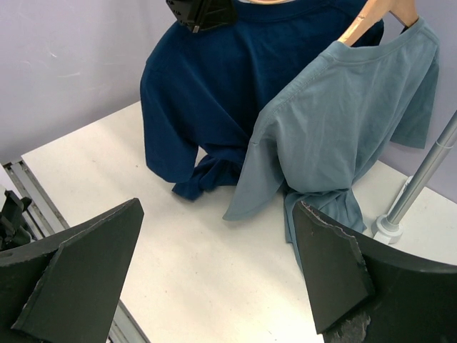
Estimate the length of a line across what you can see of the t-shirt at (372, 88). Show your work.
Physical size ≈ 41.7 cm
Edges: (285, 207), (423, 19)
Size in pixels = √((423 - 285)² + (207 - 19)²) = 233 px
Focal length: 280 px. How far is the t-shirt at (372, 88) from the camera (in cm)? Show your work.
Depth = focal length × physical size / size in pixels = 280 × 41.7 / 233 = 50.1 cm
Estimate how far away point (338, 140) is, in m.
0.508
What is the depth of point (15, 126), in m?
0.735
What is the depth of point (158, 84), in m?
0.415
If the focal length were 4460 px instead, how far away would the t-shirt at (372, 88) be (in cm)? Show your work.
Depth = focal length × physical size / size in pixels = 4460 × 41.7 / 233 = 798.2 cm
